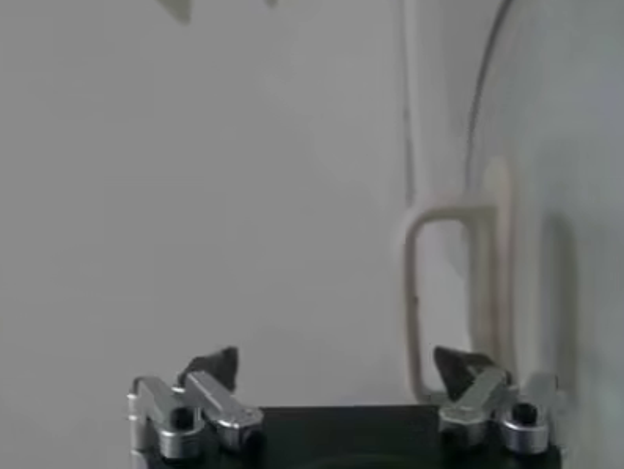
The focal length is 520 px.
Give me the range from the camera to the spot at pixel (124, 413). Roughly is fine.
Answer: approximately 649 mm
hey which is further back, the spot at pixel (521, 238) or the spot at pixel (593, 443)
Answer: the spot at pixel (521, 238)
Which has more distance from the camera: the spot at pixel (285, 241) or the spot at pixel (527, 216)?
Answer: the spot at pixel (285, 241)
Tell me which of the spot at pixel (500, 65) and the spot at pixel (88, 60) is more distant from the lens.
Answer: the spot at pixel (88, 60)
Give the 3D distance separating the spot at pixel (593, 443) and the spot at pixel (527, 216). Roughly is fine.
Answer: approximately 105 mm
